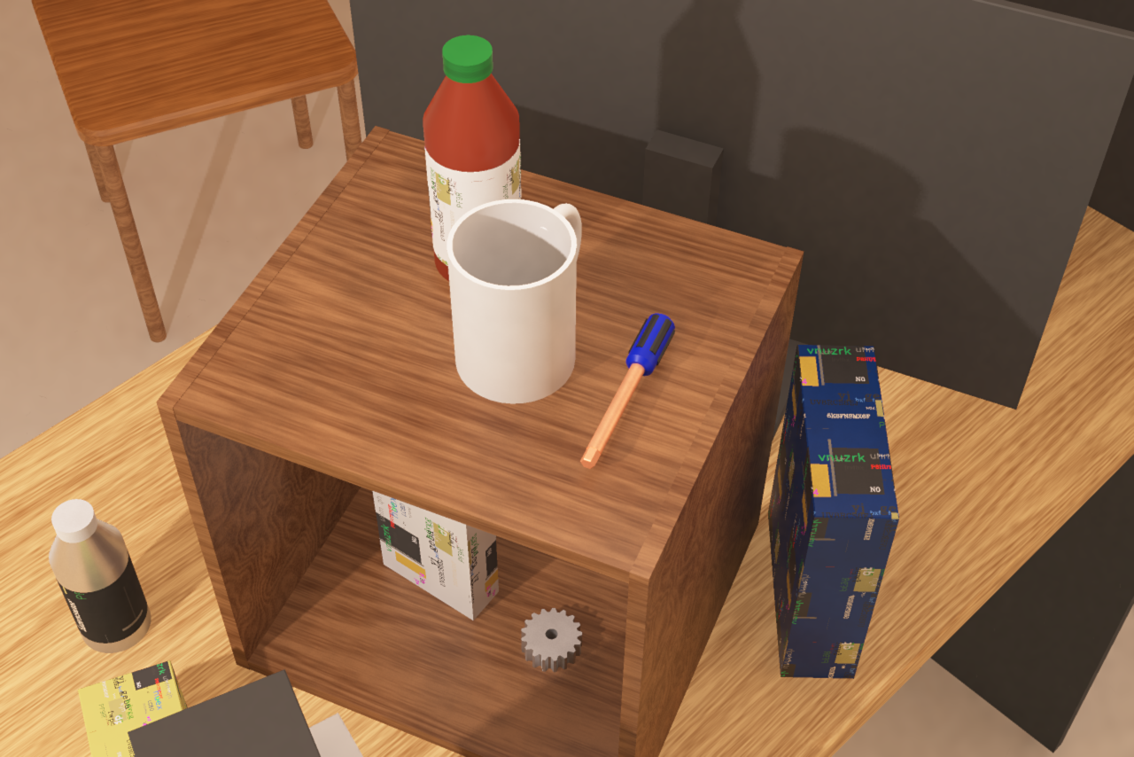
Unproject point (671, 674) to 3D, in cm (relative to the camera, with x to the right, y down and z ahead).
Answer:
(7.4, 20.9, 109.2)

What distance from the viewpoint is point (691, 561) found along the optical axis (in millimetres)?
1015

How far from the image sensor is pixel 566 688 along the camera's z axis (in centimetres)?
118.5

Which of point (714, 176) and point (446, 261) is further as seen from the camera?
point (714, 176)

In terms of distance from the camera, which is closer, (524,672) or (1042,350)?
(524,672)

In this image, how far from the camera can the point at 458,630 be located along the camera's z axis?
1218 mm

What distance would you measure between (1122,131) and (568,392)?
2.537 ft

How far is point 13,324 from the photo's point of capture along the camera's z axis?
2.647m

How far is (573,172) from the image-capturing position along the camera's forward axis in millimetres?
1278

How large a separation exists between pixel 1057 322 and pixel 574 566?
539mm

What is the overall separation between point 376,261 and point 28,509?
0.456 metres

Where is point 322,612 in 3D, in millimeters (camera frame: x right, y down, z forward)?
(-195, 186, 1229)

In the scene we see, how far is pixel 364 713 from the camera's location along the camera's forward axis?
117.8 cm

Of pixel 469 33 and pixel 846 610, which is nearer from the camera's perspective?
pixel 846 610

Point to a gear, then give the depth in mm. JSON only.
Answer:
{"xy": [551, 640], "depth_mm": 1192}

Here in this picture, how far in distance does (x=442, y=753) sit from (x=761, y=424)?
1.130 feet

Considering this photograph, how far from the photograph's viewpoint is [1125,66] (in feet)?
3.290

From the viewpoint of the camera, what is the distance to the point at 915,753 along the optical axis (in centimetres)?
212.6

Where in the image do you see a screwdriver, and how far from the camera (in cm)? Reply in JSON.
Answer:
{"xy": [638, 366], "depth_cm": 97.1}
